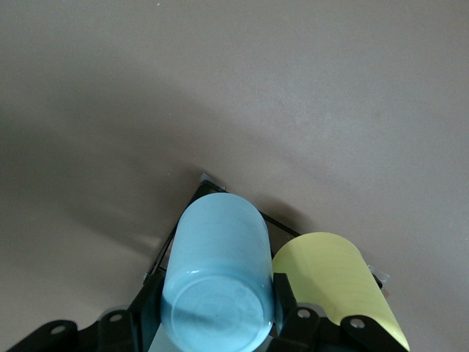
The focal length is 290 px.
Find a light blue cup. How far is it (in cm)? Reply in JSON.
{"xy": [217, 302], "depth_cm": 13.1}
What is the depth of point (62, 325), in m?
0.105
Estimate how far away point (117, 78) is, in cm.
26.0
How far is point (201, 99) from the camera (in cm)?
26.8
